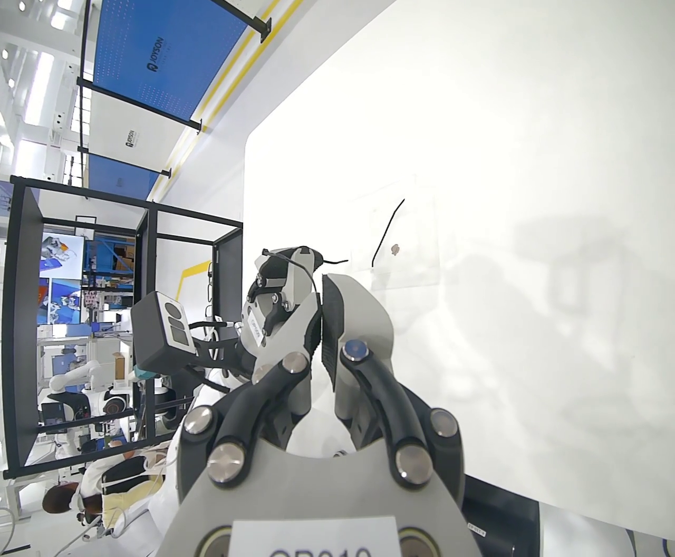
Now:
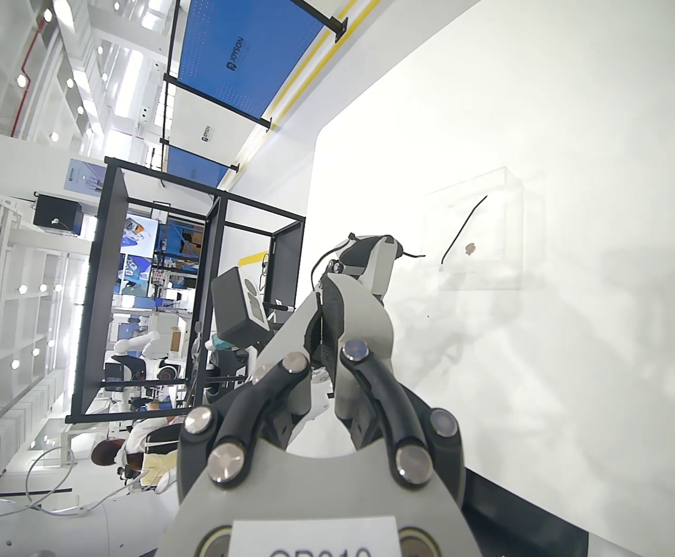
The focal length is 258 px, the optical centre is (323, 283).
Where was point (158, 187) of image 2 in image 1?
[80, 200]
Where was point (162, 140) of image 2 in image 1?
[80, 148]
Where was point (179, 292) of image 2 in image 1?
[118, 313]
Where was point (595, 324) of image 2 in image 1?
[499, 309]
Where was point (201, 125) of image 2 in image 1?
[124, 129]
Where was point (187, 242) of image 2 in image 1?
[121, 258]
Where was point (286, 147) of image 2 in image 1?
[222, 149]
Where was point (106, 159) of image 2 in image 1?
[12, 178]
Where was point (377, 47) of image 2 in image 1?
[306, 47]
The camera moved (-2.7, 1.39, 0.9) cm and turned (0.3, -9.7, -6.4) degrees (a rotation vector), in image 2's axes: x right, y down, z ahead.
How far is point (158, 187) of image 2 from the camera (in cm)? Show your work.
In image 1: (80, 200)
Lens distortion: too large to triangulate
Depth ~ 378.8 cm
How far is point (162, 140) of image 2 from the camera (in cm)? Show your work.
In image 1: (80, 148)
Lens distortion: too large to triangulate
Depth ~ 354.8 cm
